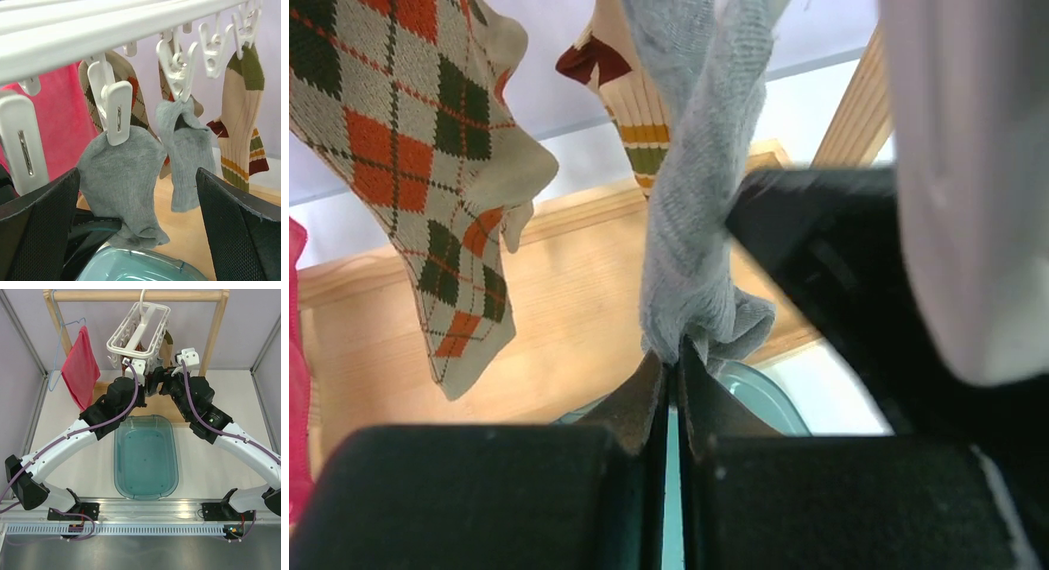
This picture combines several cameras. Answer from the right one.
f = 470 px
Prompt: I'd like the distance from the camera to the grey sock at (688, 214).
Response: about 0.110 m

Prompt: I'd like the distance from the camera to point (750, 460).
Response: about 0.033 m

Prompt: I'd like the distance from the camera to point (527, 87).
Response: about 0.542 m

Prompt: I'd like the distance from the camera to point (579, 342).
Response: about 0.476 m

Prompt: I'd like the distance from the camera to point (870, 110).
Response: about 0.342 m

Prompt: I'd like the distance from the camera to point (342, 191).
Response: about 0.546 m

